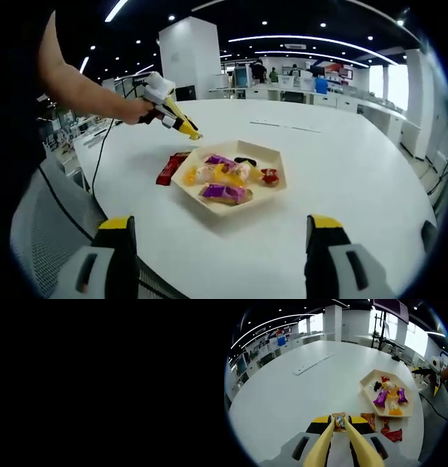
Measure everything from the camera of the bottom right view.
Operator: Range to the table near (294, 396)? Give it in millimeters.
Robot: 209 mm
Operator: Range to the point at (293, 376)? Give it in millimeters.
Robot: 294 mm
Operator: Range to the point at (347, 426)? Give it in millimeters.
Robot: 77 mm
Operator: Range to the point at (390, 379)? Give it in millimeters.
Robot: 264 mm
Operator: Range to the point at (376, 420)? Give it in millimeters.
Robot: 153 mm
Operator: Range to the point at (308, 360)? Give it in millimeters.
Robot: 407 mm
